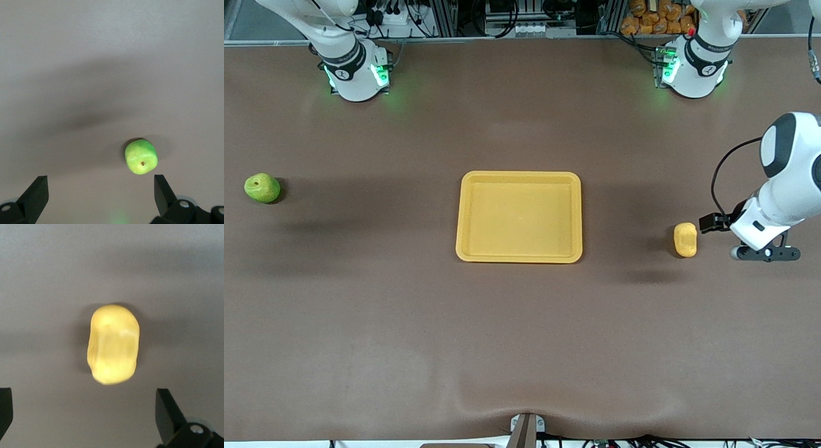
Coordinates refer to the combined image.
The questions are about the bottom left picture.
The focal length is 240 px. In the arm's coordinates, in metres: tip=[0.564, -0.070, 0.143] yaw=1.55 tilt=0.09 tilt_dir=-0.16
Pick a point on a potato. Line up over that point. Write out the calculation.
Potato: pixel (113, 344)
Going straight down, the gripper lands at: (90, 357)
Error right in the image ≈ 0.024 m
Error up in the image ≈ 0.016 m
Image right, in the arm's axes = (cos(yaw), sin(yaw)) = (cos(1.55), sin(1.55)) = (0.021, 1.000)
Image up, in the arm's axes = (-sin(yaw), cos(yaw)) = (-1.000, 0.021)
Move = error right × image right + error up × image up = 0.024 × (0.021, 1.000) + 0.016 × (-1.000, 0.021) = (-0.015, 0.024) m
Goal = tip + move = (0.564, -0.070) + (-0.015, 0.024) = (0.549, -0.046) m
Distance to move = √((-0.015)² + 0.024²) = 0.028 m
Lined up before the move (within 0.02 m)? 0.028 ≥ 0.02, so no
